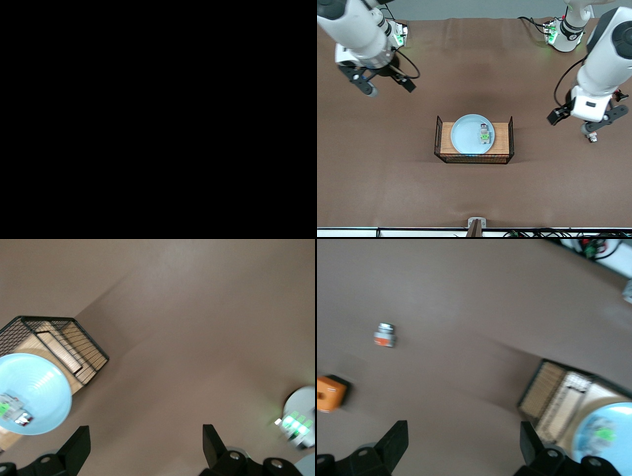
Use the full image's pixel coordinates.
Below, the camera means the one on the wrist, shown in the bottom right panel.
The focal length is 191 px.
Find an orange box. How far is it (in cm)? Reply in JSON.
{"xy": [329, 393], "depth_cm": 51.2}
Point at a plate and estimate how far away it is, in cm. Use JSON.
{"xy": [607, 436], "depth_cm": 38.1}
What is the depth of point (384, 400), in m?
0.571
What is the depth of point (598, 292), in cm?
51.0
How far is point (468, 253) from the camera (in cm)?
51.4
